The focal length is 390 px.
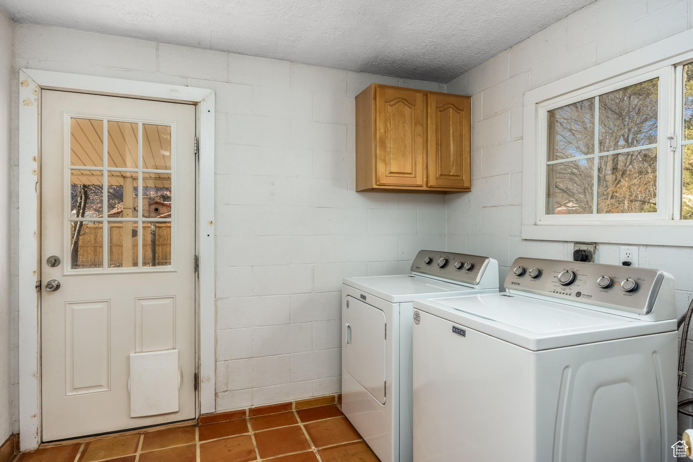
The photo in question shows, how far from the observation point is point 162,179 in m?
2.38

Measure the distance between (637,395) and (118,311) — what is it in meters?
2.51

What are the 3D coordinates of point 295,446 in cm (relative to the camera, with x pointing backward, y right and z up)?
(-220, -29, -121)

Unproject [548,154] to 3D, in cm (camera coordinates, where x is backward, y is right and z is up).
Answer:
(-224, 115, 43)

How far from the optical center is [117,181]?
90.6 inches

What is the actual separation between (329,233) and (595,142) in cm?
162

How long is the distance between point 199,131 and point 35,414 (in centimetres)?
181

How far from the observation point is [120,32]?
2.21m

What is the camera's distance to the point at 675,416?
4.76 ft

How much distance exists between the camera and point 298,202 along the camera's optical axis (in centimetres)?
264

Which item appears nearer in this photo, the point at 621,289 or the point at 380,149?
the point at 621,289

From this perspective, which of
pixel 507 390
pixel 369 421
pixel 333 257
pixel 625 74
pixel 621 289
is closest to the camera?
pixel 507 390

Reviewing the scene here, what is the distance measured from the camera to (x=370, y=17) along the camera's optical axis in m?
2.04

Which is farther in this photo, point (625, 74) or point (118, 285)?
point (118, 285)

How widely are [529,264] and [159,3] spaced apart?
2.21 meters

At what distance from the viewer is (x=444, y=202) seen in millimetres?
3041

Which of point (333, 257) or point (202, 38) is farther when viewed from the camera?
point (333, 257)

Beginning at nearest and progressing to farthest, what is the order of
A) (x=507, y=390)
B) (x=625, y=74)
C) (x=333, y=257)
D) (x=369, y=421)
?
(x=507, y=390), (x=625, y=74), (x=369, y=421), (x=333, y=257)

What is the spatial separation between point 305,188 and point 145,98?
1.09 m

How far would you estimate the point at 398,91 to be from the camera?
2.54 m

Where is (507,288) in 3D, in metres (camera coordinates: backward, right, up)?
(-1.98, 0.81, -0.29)

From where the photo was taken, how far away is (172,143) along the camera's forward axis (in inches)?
94.0

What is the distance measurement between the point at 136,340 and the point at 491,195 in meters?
2.37
